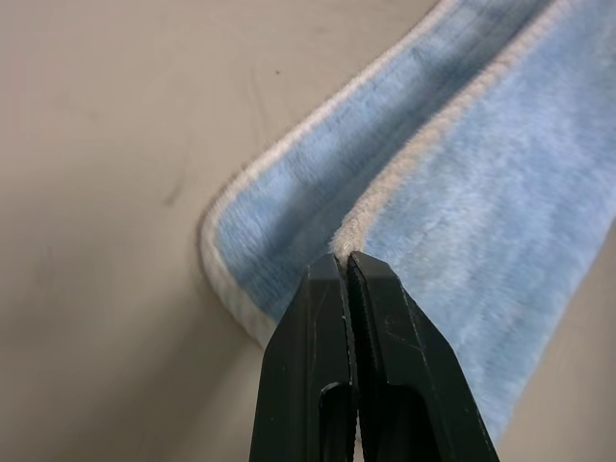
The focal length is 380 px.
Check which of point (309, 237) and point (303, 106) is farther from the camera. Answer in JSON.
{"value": "point (303, 106)"}
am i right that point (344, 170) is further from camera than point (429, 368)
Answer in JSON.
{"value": true}
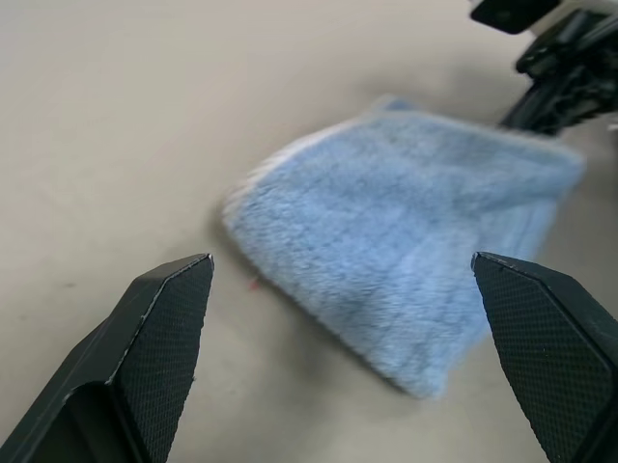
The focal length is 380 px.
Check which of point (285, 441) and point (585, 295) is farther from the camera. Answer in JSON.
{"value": "point (285, 441)"}
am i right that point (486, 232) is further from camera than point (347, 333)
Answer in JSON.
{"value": true}
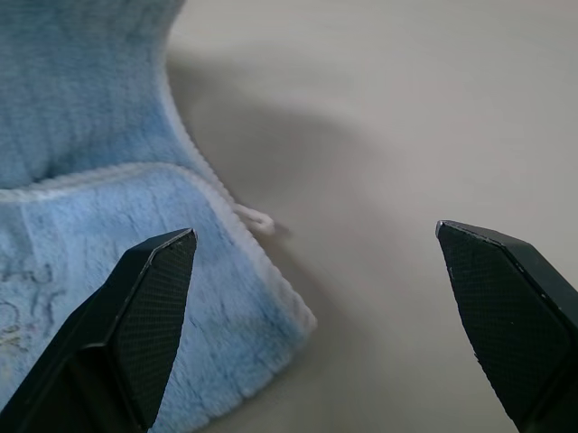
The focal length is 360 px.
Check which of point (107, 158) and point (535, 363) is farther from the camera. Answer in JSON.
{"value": "point (107, 158)"}
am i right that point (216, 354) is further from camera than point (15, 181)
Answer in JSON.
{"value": false}
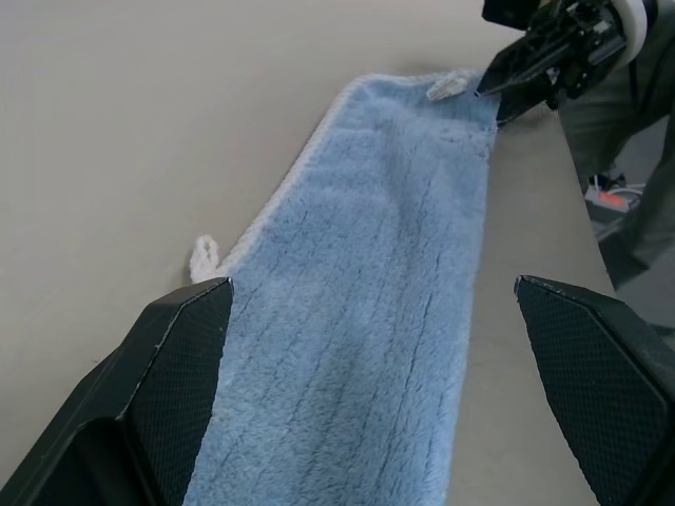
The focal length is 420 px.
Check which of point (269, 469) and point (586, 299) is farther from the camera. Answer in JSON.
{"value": "point (269, 469)"}
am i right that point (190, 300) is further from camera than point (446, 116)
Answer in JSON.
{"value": false}
